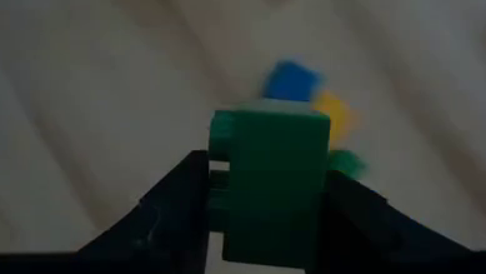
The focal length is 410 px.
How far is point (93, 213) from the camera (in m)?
0.292
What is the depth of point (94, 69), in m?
0.314
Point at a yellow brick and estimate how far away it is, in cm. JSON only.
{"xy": [327, 99], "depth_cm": 30.7}
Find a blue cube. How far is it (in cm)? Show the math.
Position in the image: (294, 81)
Edge pixels: (270, 75), (312, 95)
Apparent size = √((312 − 270)² + (95 − 75)²) = 47 px
Physical size ≈ 3.4 cm
Depth = focal length × physical size / apparent size = 410 × 3.4 / 47 = 29.7 cm
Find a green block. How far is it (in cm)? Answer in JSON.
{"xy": [272, 137], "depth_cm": 8.6}
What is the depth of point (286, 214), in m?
0.086
